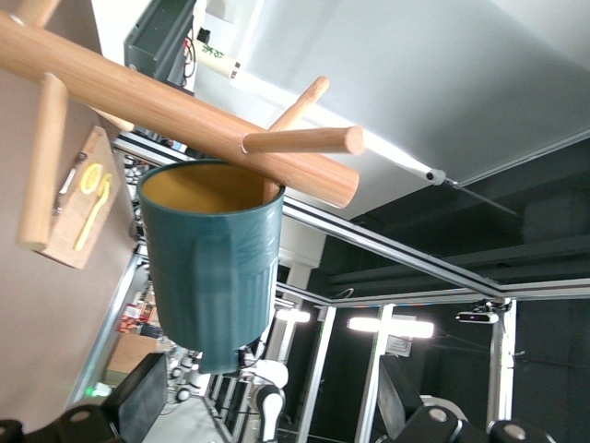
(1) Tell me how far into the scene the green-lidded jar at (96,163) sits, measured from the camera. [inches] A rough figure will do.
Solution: I can't tell, because I don't see any green-lidded jar.
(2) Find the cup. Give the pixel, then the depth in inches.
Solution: (209,264), 7 inches
